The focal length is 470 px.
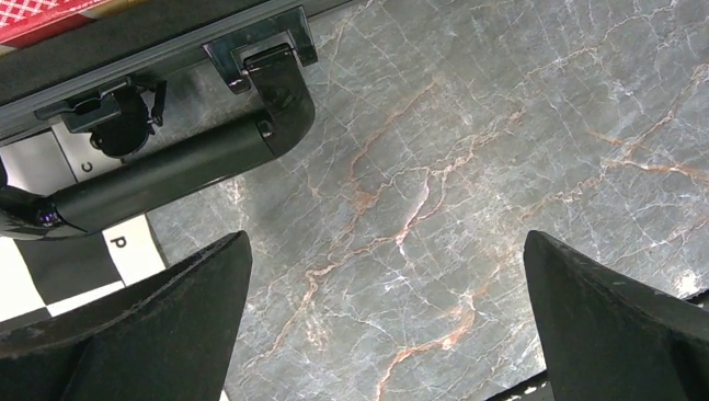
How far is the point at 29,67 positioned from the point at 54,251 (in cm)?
10.3

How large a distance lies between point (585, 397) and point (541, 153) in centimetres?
15.8

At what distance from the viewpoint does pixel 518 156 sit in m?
0.24

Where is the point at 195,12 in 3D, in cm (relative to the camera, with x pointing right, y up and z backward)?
(-5.2, 6.2, -15.8)

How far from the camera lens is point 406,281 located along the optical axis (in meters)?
0.25

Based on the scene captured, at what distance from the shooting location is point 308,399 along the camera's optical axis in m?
0.26

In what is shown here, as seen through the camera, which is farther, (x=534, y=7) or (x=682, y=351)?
(x=534, y=7)

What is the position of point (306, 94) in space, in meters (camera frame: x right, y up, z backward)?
(-0.019, 0.042, -0.191)

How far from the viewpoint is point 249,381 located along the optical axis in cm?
25.2

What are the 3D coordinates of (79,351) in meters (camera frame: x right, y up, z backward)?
(-0.039, -0.021, -0.071)

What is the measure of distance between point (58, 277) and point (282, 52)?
156mm

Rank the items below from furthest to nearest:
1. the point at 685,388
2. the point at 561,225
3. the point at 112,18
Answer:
the point at 561,225 > the point at 112,18 > the point at 685,388

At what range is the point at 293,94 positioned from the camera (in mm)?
187

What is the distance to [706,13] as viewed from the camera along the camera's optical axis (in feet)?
0.74

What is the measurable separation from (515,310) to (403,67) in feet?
0.47

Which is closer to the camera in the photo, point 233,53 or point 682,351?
point 682,351

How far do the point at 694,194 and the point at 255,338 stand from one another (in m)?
0.25

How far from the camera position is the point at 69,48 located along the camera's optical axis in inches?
6.20

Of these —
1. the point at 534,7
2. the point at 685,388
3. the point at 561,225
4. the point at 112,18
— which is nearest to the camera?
the point at 685,388

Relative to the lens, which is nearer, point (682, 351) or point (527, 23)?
point (682, 351)

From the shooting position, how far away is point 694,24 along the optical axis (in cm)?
22.6

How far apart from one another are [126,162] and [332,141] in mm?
94

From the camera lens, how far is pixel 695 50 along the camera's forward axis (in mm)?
229
